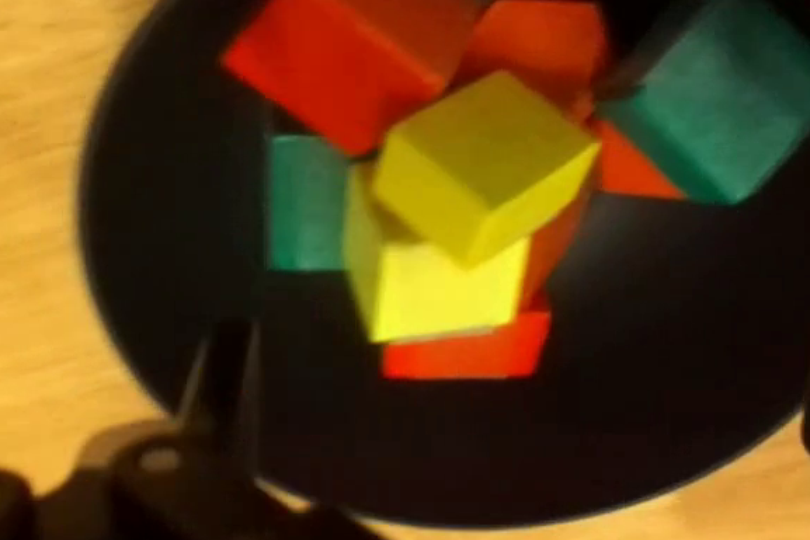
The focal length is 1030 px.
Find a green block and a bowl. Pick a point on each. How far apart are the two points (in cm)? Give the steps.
Green block: at (720, 96), depth ≈ 20.6 cm
Bowl: at (701, 289), depth ≈ 26.2 cm
Offset across the image ≈ 4.2 cm
Depth offset = 26.2 − 20.6 = 5.6 cm
Straight-line distance = √(offset across the image² + depth offset²) = √(4.2² + 5.6²) = 7.0 cm
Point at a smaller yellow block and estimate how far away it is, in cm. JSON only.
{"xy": [427, 296], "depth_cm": 22.7}
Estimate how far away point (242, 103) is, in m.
0.247
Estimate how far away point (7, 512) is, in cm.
10.3
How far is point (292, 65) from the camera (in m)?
0.209
